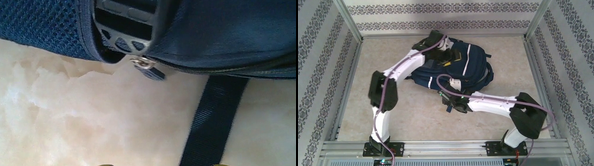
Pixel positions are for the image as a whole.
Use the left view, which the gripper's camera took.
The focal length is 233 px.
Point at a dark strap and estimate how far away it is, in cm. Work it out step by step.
Pixel: (209, 128)
Edges: (184, 147), (221, 158)
Size in the image = sqrt((221 - 184)^2 + (158 - 147)^2) = 39 px
Physical size: about 2.4 cm
Distance = focal length * physical size / size in the image = 233 * 2.4 / 39 = 14.3 cm
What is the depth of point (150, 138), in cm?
15.7
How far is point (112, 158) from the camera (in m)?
0.161
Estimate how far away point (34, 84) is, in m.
0.180
